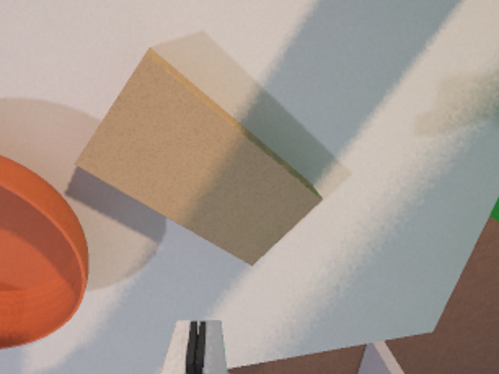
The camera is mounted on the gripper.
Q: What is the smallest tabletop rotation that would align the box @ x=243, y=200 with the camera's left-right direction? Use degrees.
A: 43
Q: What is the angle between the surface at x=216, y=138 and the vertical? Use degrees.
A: 90
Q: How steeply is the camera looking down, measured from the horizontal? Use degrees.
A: 59
